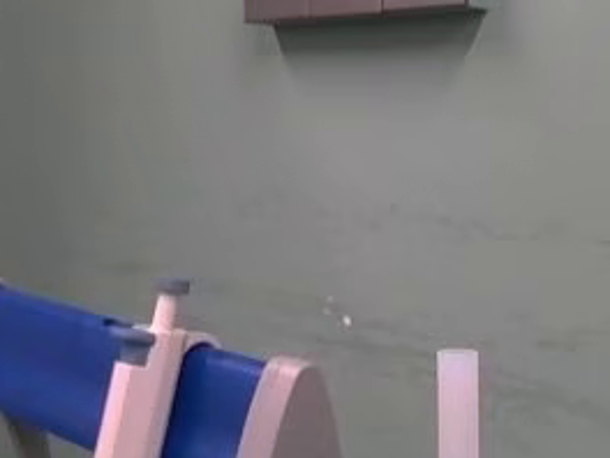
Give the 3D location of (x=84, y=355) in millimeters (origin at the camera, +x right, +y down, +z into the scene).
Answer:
(-122, 70, 530)

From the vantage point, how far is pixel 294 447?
1.381 feet

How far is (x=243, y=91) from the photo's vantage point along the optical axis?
958mm

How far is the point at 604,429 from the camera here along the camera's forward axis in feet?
2.334

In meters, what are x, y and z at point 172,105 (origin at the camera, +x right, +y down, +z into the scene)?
(-0.147, -0.140, 1.038)

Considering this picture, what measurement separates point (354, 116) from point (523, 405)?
0.307m

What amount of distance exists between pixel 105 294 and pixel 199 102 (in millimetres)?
288

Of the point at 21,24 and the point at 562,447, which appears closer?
the point at 562,447

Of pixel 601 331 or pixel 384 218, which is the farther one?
pixel 384 218

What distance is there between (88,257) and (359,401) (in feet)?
1.456

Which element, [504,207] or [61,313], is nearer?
[61,313]

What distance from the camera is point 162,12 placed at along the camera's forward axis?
103.7 centimetres

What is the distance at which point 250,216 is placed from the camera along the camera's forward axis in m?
0.965

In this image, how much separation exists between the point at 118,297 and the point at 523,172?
56.9 cm

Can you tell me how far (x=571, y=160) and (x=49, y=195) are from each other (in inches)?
29.01

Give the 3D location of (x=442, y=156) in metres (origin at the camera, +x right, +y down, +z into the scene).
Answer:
(0.122, -0.065, 0.798)

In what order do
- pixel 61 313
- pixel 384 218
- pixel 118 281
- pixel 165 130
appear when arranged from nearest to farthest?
pixel 61 313, pixel 384 218, pixel 165 130, pixel 118 281

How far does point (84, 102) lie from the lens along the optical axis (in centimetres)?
115.1

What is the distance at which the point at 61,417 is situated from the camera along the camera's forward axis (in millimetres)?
531

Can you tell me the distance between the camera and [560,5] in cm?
71.0

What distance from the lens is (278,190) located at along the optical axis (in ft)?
3.065

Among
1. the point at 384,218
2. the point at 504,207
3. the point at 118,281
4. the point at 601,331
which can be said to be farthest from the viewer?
the point at 118,281

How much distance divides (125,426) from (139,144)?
0.673 m
